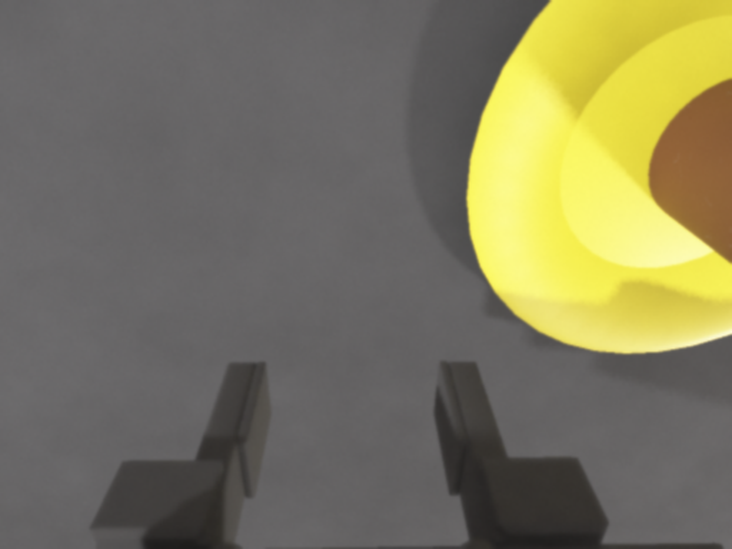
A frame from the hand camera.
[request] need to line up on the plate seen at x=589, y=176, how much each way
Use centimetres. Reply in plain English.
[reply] Move the gripper 8.0 cm right and 2.7 cm up.
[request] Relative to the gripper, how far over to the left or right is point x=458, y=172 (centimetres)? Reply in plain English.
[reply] Should be 3.6 cm right.
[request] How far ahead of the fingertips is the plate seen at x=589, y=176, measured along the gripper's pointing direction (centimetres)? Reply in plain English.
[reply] 7.2 cm from the fingertips.
